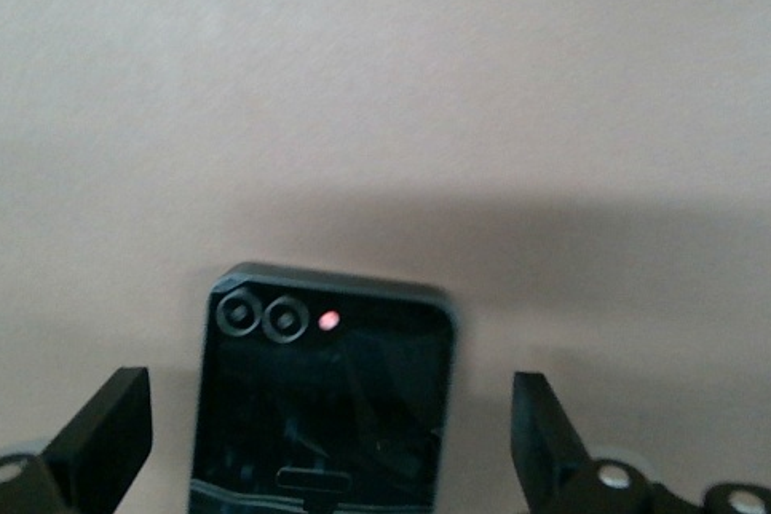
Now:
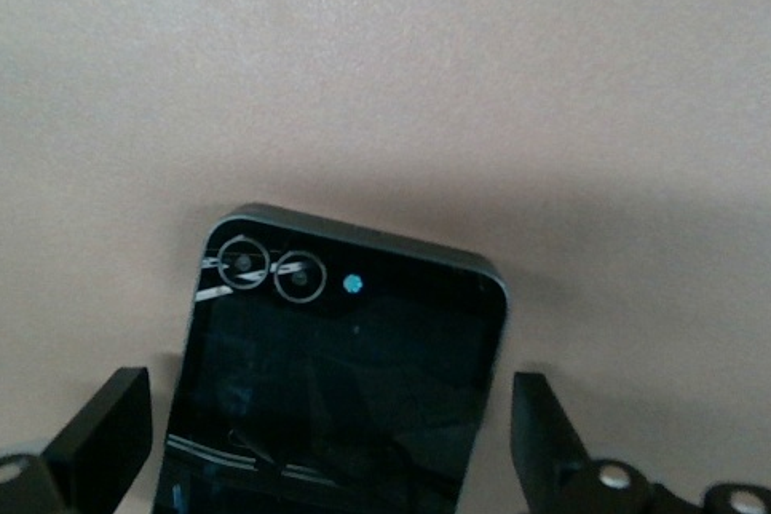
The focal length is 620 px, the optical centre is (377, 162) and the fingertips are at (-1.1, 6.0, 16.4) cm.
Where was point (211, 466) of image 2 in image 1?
[227, 506]
